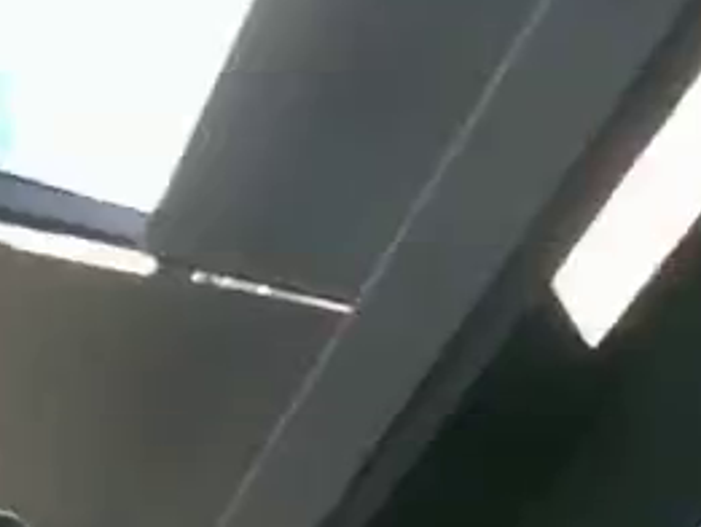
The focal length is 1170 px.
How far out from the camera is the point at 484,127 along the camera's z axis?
3475mm

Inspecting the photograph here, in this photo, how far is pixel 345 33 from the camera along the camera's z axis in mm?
3222

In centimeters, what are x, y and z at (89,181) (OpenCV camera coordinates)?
(-82.1, -25.6, 358.7)

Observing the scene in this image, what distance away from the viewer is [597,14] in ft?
10.81

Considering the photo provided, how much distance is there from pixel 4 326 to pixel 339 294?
1.10 metres

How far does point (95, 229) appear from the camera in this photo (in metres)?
3.54

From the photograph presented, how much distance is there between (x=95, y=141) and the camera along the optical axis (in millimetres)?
3492

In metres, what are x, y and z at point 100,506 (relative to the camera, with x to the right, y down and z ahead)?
(-0.956, 0.928, 4.310)

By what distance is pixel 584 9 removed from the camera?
327.8cm

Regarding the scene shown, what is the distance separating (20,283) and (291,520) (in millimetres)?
1532

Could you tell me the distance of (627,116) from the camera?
3532mm

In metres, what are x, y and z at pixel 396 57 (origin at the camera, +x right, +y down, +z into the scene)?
(0.110, -0.562, 3.307)

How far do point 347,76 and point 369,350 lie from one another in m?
1.04

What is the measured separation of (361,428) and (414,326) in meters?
0.50

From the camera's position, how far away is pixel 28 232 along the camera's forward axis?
3492 mm

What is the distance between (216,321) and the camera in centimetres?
383.6
